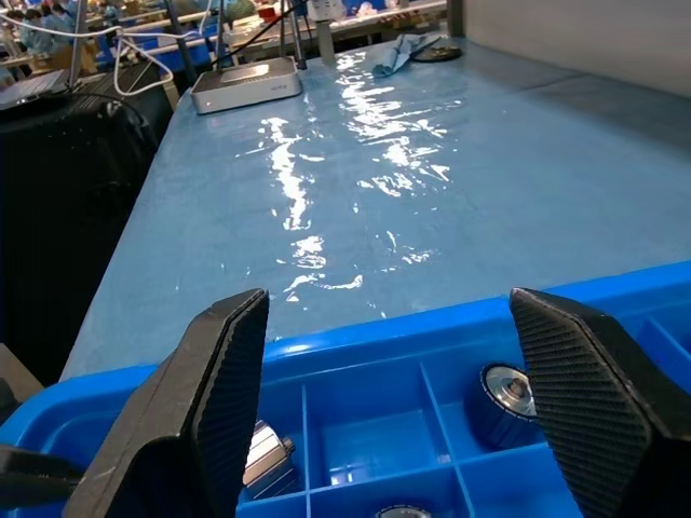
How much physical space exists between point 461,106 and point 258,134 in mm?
299

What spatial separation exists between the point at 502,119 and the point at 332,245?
12.77 inches

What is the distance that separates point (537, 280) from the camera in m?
0.29

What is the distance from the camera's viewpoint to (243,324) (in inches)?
3.30

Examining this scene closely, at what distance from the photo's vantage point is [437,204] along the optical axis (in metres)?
0.40

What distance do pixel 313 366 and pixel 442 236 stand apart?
0.665 feet

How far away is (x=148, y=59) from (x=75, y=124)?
367mm

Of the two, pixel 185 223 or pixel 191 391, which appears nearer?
pixel 191 391

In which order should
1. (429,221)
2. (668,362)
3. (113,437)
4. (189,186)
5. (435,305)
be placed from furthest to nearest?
(189,186) → (429,221) → (435,305) → (668,362) → (113,437)

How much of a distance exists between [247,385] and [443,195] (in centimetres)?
35.7

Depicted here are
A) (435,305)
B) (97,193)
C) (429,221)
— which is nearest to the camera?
(435,305)

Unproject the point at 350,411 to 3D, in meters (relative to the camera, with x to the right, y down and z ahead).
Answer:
(0.005, 0.071, 0.204)

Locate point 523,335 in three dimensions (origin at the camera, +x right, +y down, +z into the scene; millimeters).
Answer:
(43, 17, 99)

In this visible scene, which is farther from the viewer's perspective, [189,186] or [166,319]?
[189,186]

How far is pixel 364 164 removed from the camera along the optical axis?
1.617 feet

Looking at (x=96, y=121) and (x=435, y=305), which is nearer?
(x=435, y=305)

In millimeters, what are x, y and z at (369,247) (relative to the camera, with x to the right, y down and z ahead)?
(25, -12, 358)

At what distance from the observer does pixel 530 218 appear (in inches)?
14.01

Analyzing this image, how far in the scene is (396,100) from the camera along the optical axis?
0.67 metres

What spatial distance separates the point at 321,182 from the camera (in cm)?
47.4

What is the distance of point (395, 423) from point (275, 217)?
267mm

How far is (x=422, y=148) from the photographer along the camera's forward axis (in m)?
0.50

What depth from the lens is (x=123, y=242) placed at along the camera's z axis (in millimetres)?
432
